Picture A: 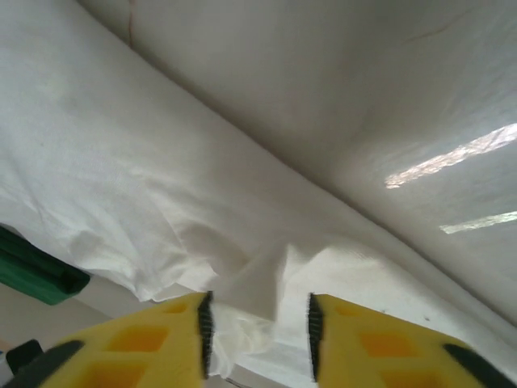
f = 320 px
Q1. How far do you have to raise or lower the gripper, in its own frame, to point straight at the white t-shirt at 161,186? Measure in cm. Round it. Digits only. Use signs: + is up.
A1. +2

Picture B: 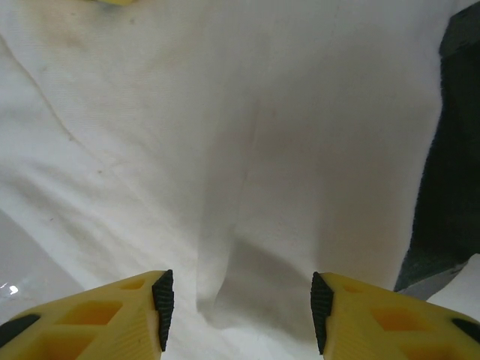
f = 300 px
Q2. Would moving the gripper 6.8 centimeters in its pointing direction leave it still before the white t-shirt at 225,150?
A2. No

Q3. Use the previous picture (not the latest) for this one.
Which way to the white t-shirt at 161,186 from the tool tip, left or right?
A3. left

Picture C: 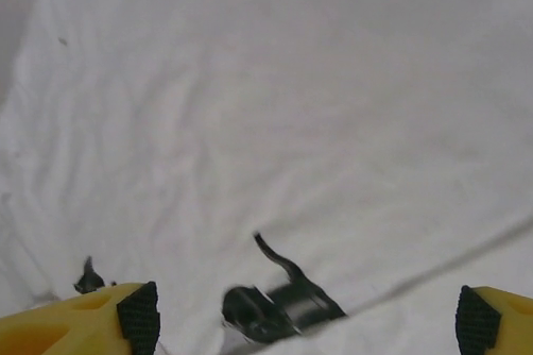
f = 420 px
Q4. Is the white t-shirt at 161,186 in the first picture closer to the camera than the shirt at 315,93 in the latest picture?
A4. Yes

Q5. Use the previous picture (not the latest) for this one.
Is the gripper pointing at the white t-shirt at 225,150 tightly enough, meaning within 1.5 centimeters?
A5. No

